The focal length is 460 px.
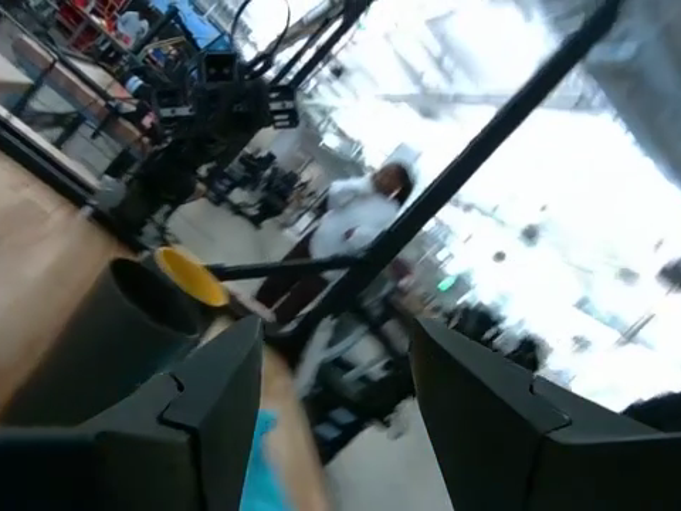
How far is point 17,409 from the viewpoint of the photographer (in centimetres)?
27.7

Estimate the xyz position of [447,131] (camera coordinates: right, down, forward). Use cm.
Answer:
(96.7, -113.6, 430.0)

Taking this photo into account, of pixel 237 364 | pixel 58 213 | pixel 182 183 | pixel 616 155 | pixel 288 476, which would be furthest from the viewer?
pixel 616 155

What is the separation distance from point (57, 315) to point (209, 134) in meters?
0.284

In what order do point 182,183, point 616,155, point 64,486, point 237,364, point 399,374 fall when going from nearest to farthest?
1. point 64,486
2. point 237,364
3. point 182,183
4. point 399,374
5. point 616,155

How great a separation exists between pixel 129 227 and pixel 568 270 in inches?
168.03

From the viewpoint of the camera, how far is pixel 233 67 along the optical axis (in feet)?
1.896

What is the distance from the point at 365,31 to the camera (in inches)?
166.25

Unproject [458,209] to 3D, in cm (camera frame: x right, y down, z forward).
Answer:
(109.1, -43.0, 439.0)

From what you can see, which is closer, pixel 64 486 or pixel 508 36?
pixel 64 486

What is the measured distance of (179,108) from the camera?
580mm

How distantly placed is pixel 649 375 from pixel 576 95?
2.231m

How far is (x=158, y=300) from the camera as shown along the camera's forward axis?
32.4 cm

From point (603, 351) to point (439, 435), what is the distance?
4.423 metres

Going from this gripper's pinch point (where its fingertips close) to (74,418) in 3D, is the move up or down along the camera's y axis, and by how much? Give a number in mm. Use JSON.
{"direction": "down", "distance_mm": 83}

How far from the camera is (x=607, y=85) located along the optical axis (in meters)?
2.795

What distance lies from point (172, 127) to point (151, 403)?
59.7cm

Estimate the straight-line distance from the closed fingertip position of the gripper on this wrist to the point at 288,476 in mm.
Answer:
475

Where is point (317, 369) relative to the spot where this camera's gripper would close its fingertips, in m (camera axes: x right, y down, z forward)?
(-0.043, 0.177, 0.681)

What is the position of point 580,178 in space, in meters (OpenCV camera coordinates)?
(1.881, -0.609, 3.769)

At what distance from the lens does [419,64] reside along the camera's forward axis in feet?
13.706

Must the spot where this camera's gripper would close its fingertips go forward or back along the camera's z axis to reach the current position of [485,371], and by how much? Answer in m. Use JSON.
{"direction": "back", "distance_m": 0.032}

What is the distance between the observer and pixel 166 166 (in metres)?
0.656

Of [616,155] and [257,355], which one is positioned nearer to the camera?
[257,355]

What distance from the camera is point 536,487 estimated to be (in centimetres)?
6.2

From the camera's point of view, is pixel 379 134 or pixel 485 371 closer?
pixel 485 371

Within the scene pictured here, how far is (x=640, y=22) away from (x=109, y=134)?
8.643ft
